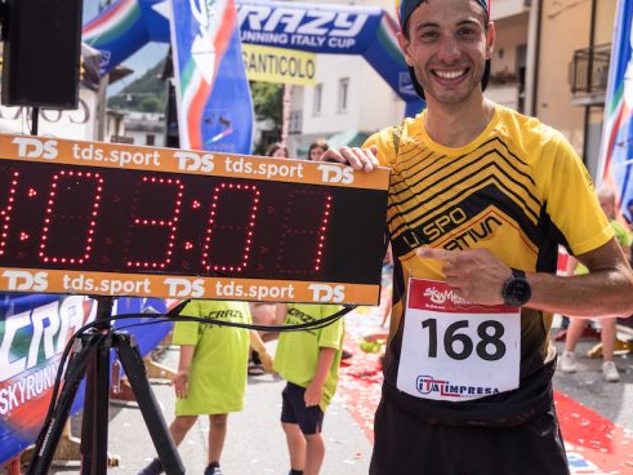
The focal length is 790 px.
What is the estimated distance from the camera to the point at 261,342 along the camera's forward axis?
7.61 meters

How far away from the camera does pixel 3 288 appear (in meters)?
2.40

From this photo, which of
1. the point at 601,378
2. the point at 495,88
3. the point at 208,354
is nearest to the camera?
the point at 208,354

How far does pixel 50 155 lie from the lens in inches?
94.1

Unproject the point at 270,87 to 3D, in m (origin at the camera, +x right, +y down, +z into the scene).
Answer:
(-2.82, -9.13, 48.00)

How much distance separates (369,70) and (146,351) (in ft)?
104

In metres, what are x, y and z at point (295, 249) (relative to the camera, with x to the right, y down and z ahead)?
(-0.07, 0.04, 2.52)

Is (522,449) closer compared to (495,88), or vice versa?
(522,449)

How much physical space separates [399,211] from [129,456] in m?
3.47

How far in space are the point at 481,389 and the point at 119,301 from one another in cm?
389

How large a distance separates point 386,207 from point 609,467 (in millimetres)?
3714

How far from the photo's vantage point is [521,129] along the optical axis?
240cm

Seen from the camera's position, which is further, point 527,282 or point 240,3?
point 240,3

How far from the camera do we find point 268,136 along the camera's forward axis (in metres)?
53.2

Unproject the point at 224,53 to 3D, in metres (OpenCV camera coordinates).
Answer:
(-0.92, -1.84, 7.89)

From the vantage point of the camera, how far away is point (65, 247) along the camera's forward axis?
2.43 metres

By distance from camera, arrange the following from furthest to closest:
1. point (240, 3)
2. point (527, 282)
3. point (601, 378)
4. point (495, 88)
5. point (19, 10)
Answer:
point (495, 88) → point (240, 3) → point (601, 378) → point (19, 10) → point (527, 282)

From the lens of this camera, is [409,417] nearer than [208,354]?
Yes

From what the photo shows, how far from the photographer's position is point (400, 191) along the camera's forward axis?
8.29ft

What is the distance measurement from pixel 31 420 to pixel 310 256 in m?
2.53

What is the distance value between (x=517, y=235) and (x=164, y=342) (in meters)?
6.77

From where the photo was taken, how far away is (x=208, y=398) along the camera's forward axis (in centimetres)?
455

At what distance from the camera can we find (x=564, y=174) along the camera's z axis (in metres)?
2.31
